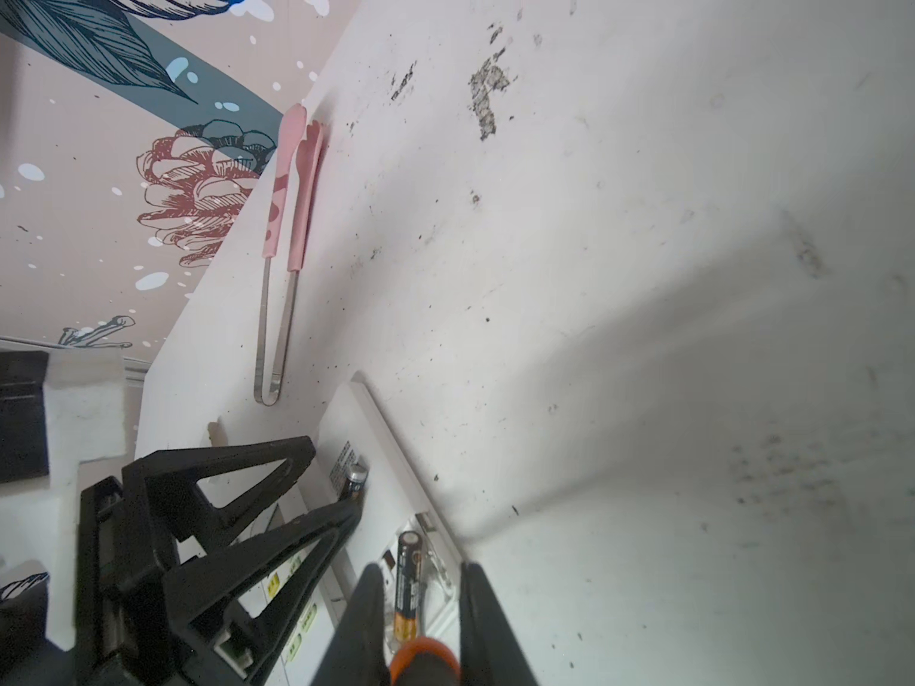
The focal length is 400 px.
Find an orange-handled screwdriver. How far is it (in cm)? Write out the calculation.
Pixel: (420, 658)
Opposite edges: (391, 676), (460, 676)
Span in pixels = 460 - 391 = 69 px
Actual span ~ 1.1 cm
Depth = focal length * actual span / span in pixels = 400 * 1.1 / 69 = 6.4 cm
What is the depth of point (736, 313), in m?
0.116
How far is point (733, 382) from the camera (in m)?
0.114
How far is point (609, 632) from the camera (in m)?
0.125
